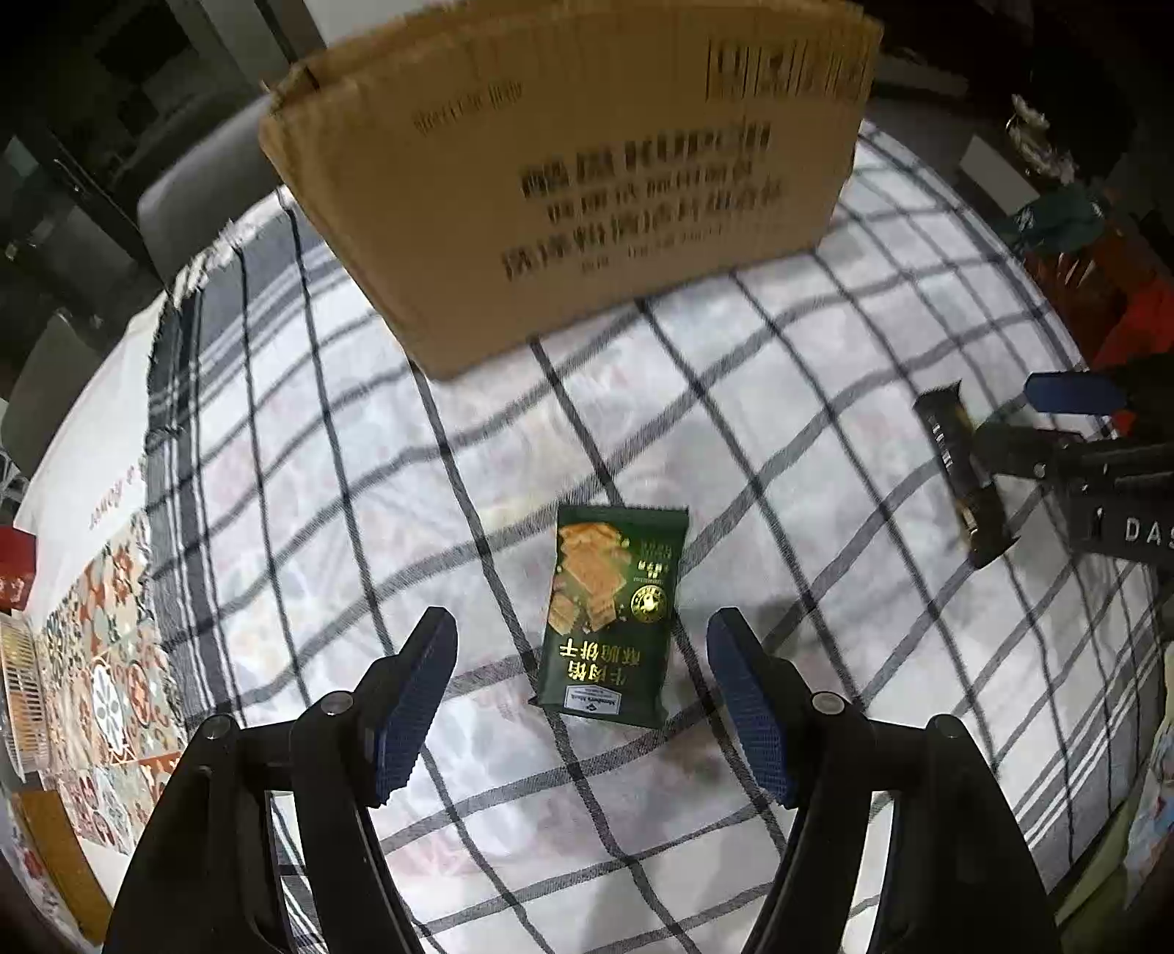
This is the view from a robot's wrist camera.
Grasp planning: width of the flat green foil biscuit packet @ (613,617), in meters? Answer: I'd estimate 0.048 meters.
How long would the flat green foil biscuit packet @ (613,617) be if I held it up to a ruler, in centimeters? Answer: It's 8.5 centimeters long.
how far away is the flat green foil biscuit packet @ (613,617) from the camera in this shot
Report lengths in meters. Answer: That's 0.165 meters.
